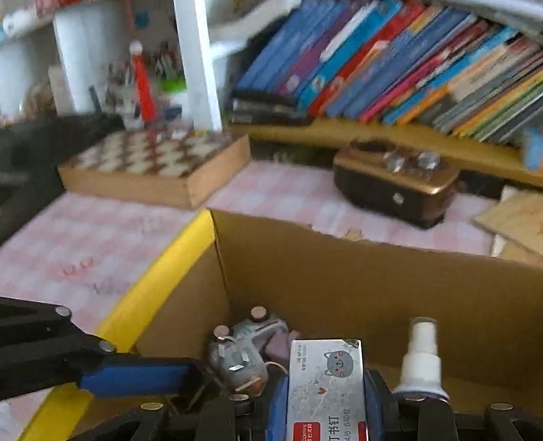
how far away is the open cardboard box seen at <380, 258> from the camera in this shot
a. 0.984 m
b. 0.466 m
c. 0.221 m

c

how far away is the spot at <261, 70> from the camera in this shot
a. 0.611 m
b. 0.948 m

a

how far away is the wooden chessboard seen at <156, 162> from the camera in this shot
a. 0.527 m
b. 0.307 m

a

